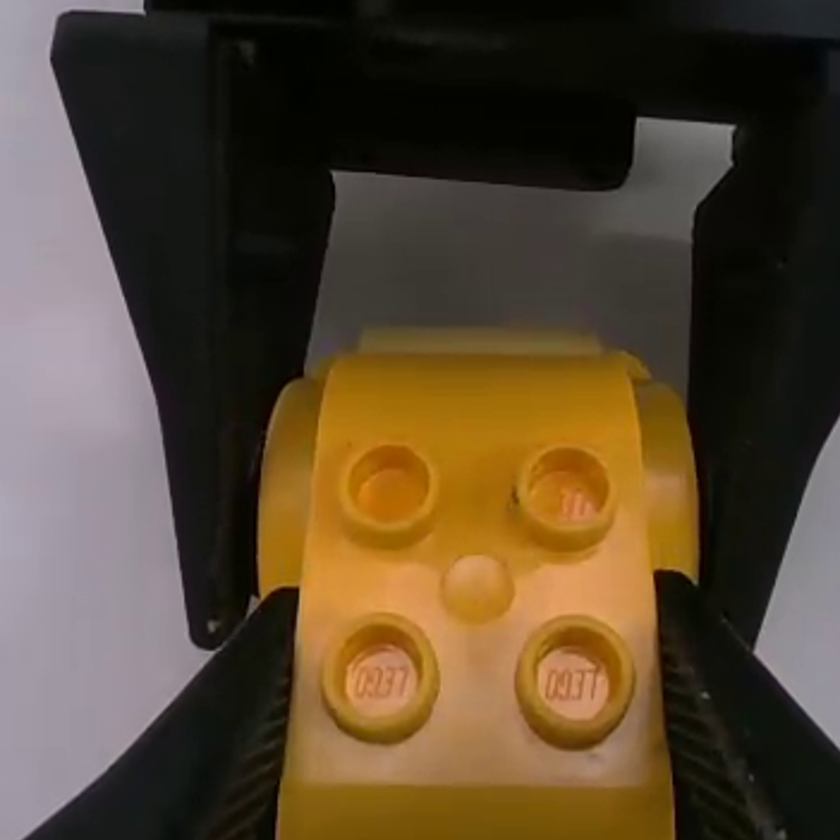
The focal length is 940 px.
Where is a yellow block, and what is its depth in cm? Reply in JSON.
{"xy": [477, 508], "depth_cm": 8.8}
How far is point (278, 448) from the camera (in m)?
0.100
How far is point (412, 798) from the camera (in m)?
0.076
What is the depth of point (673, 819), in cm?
7.9
